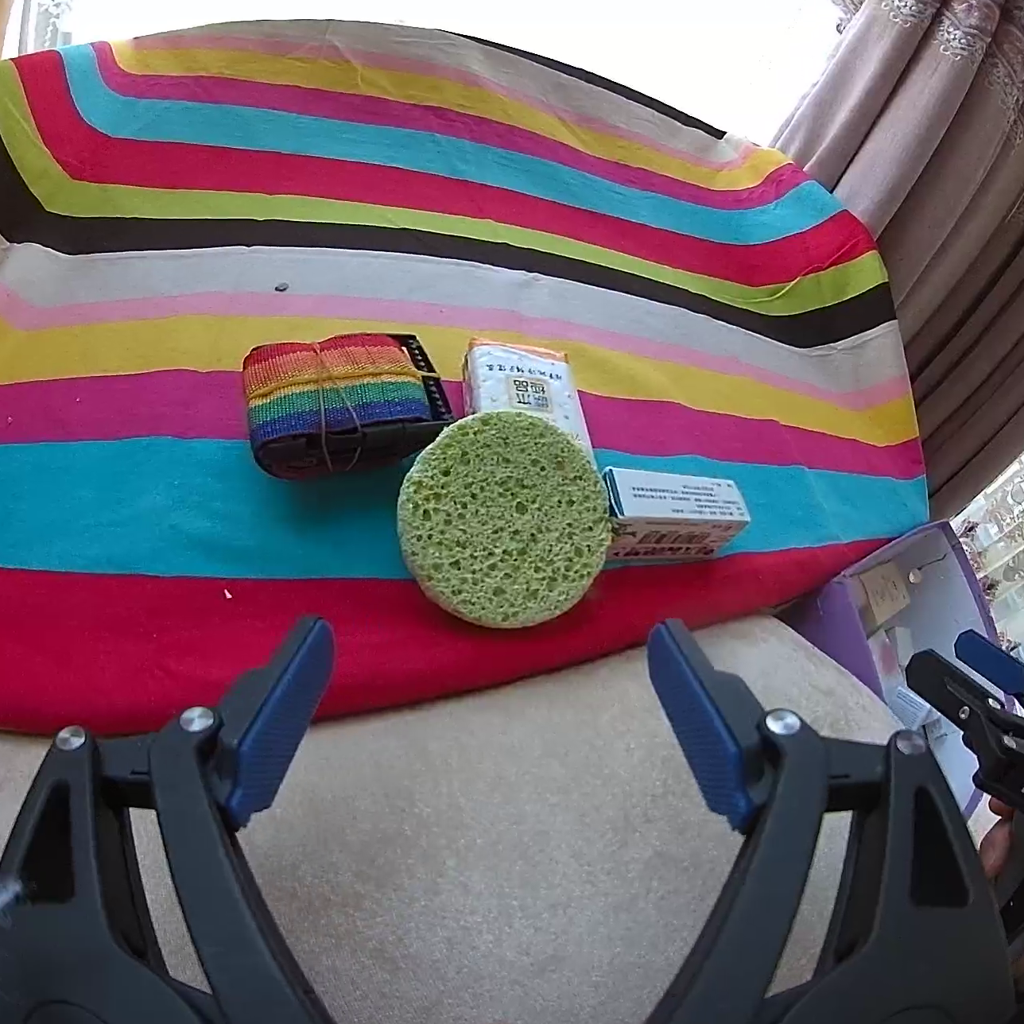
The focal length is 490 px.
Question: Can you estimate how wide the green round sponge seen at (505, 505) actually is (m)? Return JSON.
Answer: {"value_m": 0.077}

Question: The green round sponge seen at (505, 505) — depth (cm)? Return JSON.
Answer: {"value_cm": 17.3}

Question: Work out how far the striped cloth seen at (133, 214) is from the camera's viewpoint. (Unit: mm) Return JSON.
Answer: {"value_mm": 249}

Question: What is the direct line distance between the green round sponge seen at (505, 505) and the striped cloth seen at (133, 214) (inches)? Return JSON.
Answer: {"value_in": 13.9}

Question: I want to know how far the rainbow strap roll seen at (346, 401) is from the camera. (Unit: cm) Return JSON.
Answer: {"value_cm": 17.2}

